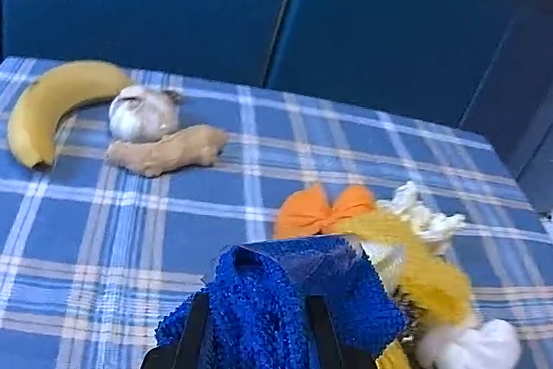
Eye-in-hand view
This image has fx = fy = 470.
(1) Sweeping your gaze from the left side of the picture, which of the ginger root or the banana would you notice later?
Solution: the ginger root
(2) Should someone behind the camera, looking the same way, grab the garlic bulb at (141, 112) with their right or left hand if they want to reach across their body?
Solution: right
(3) Should I advise someone starting from the ginger root to search to the right in the image for the banana?
Solution: no
